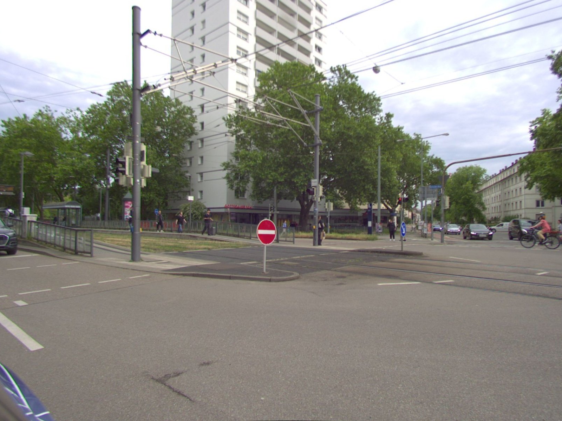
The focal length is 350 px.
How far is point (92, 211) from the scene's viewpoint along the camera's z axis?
252 feet

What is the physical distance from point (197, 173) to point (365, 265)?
1996 inches

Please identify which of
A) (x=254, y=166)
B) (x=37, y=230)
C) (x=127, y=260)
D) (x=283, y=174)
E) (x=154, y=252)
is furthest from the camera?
(x=283, y=174)

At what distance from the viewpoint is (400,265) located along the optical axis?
10439 millimetres

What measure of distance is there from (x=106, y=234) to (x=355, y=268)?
1128 inches

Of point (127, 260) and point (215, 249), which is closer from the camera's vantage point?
point (127, 260)

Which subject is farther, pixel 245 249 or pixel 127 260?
pixel 245 249

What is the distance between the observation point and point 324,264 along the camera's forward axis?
10.7 meters

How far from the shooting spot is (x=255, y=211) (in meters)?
57.4

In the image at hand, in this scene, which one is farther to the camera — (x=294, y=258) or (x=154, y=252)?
(x=154, y=252)

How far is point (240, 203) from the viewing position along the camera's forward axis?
55.0 metres

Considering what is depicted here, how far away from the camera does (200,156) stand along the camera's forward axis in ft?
190

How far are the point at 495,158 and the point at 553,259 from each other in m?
11.3

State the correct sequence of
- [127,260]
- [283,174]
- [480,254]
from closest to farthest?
1. [127,260]
2. [480,254]
3. [283,174]

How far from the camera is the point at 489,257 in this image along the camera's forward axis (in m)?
13.1

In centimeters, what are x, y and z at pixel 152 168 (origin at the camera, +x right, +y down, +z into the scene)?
(-420, -133, 1161)

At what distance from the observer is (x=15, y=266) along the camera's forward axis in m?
11.0

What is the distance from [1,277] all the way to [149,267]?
131 inches

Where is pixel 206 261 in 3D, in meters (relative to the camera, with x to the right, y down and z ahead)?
(-2.44, 1.63, 11.66)

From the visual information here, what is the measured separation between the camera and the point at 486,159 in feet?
72.8

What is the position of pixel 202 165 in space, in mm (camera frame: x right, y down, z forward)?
(-12835, -7229, 57846)

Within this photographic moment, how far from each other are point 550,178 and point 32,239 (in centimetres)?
5357

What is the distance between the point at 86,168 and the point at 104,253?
4077cm
